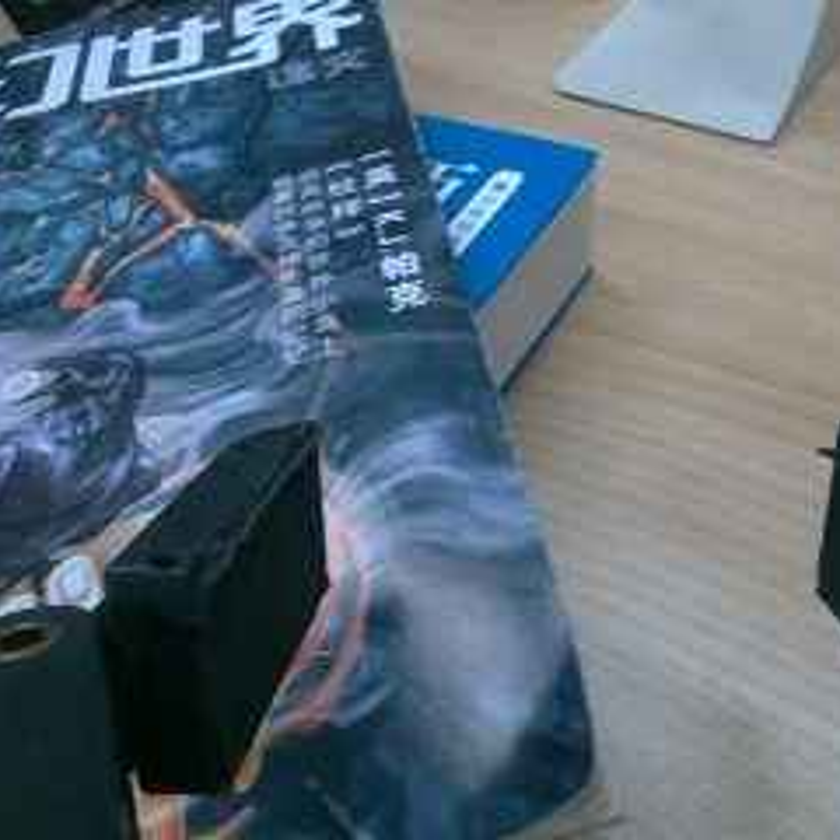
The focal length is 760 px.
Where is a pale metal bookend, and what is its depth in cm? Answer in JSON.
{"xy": [715, 64], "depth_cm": 26.7}
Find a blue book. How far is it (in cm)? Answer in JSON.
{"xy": [512, 180], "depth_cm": 18.1}
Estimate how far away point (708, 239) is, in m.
0.22
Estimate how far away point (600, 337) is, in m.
0.20
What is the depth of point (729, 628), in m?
0.15
